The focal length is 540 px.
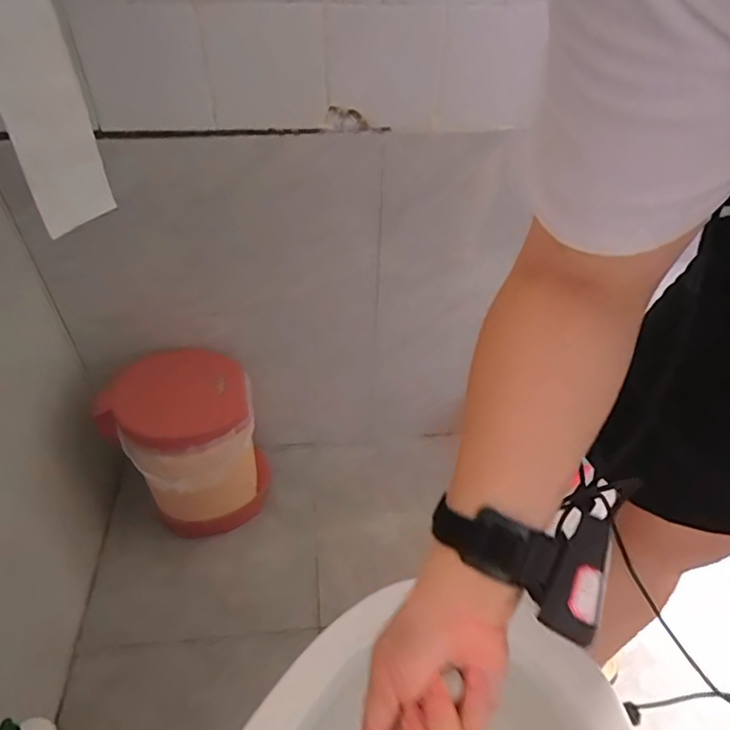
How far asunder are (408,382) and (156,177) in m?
0.595

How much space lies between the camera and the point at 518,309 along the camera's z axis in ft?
1.080

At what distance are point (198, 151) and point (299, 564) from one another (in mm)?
699

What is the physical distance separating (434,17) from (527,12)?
0.429ft

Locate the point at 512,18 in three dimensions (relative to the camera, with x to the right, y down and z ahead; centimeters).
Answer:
(19.3, -45.4, 70.6)

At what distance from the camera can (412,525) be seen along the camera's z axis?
0.978m

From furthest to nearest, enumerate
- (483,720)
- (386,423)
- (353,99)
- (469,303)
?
(386,423), (469,303), (353,99), (483,720)

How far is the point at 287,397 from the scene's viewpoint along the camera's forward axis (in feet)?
3.361

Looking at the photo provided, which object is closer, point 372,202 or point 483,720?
point 483,720

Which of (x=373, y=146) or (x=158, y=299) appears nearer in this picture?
(x=373, y=146)

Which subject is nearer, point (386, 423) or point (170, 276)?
point (170, 276)

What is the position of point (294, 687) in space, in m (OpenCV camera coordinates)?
(-0.064, 0.295, 0.492)

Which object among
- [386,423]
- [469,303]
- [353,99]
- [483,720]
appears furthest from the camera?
[386,423]

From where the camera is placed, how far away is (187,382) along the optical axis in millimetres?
847

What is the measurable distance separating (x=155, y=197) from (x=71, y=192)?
15.8 cm

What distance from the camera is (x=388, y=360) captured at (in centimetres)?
103.8

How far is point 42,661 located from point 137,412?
1.344 ft

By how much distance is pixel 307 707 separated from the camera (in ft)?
1.588

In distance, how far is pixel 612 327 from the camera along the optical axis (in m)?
0.330

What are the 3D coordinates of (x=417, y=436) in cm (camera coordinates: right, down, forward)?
(11.7, 16.0, 120.8)

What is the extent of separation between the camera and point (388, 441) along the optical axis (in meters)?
1.198

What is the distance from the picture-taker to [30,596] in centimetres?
82.1

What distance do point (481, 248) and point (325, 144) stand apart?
0.335 metres
